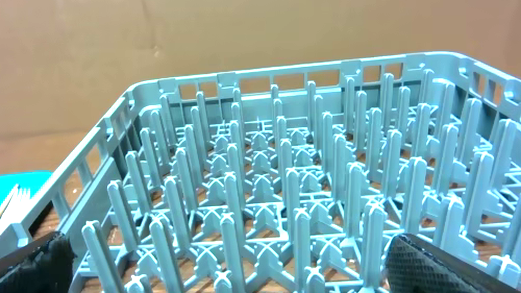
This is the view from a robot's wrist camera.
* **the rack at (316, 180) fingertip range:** 32 cm
